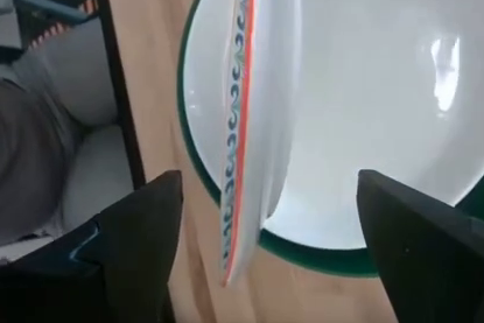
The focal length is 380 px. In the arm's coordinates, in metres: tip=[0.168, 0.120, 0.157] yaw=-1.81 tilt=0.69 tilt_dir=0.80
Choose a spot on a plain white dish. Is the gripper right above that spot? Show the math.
Plain white dish: pixel (414, 43)
Where the gripper would land: (404, 146)
Offset right in the image ≈ 0.004 m
Offset up in the image ≈ 0.062 m
Image right, in the arm's axes = (cos(yaw), sin(yaw)) = (cos(-1.81), sin(-1.81)) = (-0.237, -0.972)
Image up, in the arm's axes = (-sin(yaw), cos(yaw)) = (0.972, -0.237)
Move = offset right × image right + offset up × image up = 0.004 × (-0.237, -0.972) + 0.062 × (0.972, -0.237) = (0.059, -0.019) m
Goal = tip + move = (0.168, 0.120) + (0.059, -0.019) = (0.227, 0.101) m
Distance to move = √(0.059² + (-0.019)²) = 0.062 m
Lined up (within 0.02 m)? 0.062 ≥ 0.02, so no
